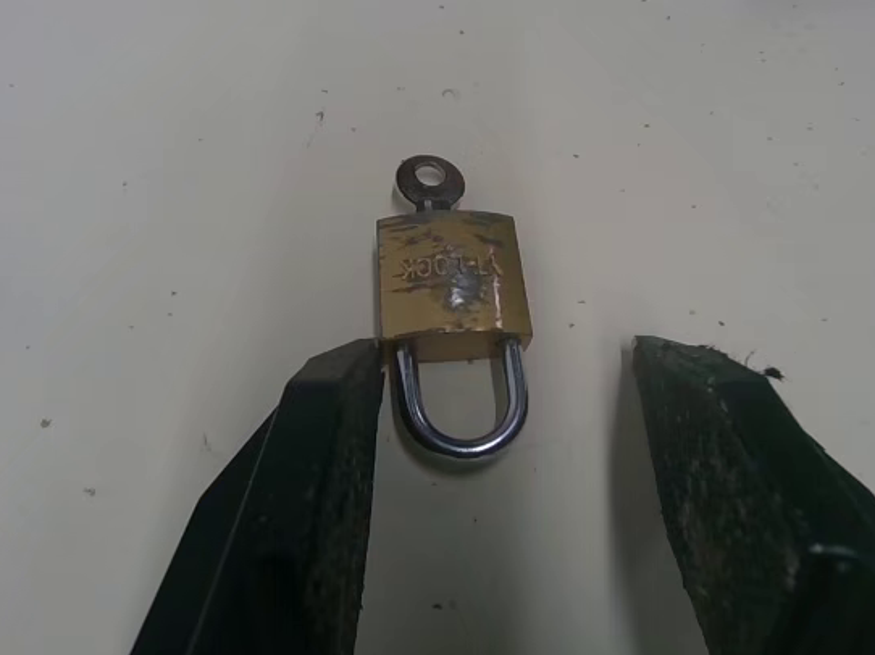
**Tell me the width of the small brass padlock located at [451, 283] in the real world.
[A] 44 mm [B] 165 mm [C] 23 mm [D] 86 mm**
[C]

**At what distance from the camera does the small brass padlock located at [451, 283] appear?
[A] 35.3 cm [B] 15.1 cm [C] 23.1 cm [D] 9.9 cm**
[D]

